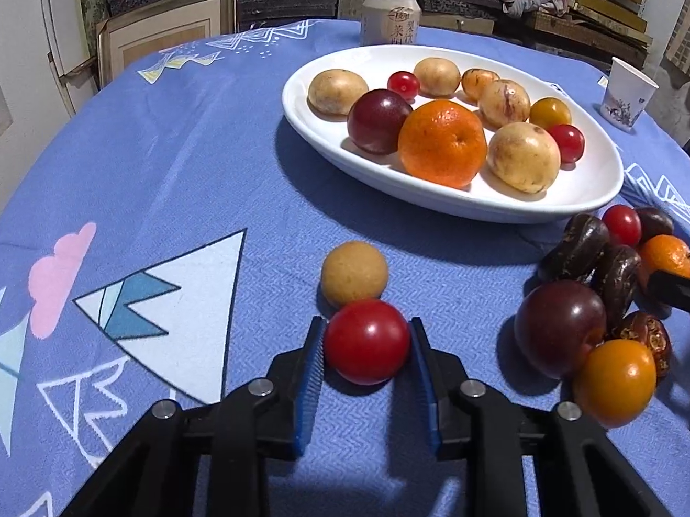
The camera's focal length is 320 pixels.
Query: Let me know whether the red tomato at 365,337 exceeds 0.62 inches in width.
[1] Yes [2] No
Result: [1]
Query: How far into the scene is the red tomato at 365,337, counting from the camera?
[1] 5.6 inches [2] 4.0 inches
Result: [2]
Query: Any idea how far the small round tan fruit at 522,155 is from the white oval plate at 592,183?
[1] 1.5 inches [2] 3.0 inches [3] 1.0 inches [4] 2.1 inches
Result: [2]
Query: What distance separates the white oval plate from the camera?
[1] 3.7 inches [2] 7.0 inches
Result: [2]
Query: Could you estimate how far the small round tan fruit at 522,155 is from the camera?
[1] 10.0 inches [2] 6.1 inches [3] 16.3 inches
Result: [2]
